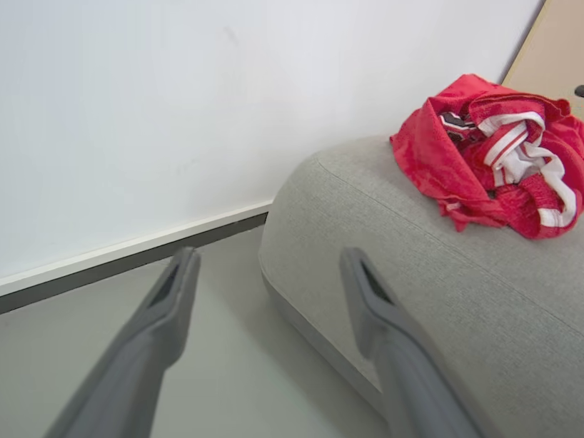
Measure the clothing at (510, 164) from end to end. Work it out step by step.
Physical size ~ 20.5 cm
Edges: (442, 91), (570, 228)
Size in the image = sqrt((570 - 442)**2 + (228 - 91)**2) = 187 px
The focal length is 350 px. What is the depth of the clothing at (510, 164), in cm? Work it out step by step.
Depth = focal length * physical size / size in the image = 350 * 20.5 / 187 = 38.4 cm
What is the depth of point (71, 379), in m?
0.49
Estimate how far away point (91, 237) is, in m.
0.59
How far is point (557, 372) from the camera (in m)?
0.32
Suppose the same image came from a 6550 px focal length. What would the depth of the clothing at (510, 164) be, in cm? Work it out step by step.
Depth = focal length * physical size / size in the image = 6550 * 20.5 / 187 = 718.0 cm
